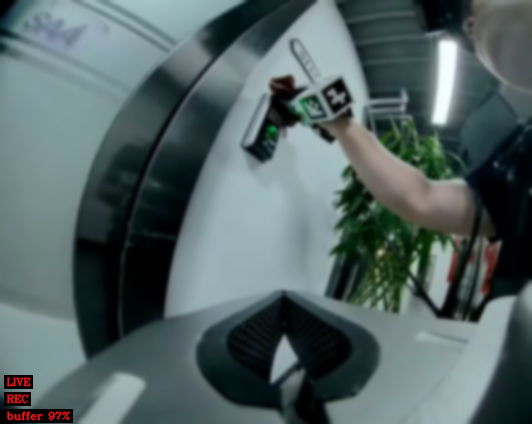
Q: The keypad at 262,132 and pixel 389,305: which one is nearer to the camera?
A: keypad at 262,132
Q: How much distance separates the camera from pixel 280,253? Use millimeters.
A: 516
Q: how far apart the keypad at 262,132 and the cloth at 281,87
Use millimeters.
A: 123
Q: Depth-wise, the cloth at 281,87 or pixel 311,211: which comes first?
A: cloth at 281,87
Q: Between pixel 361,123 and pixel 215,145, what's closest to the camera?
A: pixel 215,145
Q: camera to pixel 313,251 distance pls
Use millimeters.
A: 696
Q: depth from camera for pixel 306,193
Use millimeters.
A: 587
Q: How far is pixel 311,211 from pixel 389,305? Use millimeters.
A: 631
